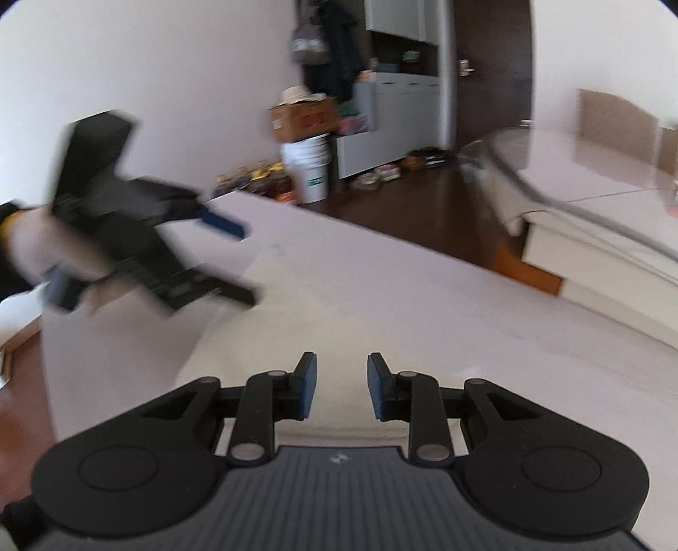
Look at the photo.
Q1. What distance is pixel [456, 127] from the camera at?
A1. About 292.9 centimetres

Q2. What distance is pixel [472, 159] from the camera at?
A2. About 39.5 centimetres

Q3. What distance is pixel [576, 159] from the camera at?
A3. About 37.1 centimetres

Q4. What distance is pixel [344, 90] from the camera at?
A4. About 202.5 centimetres

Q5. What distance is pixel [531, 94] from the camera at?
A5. About 216.2 centimetres

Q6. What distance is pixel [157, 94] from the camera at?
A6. About 131.0 centimetres

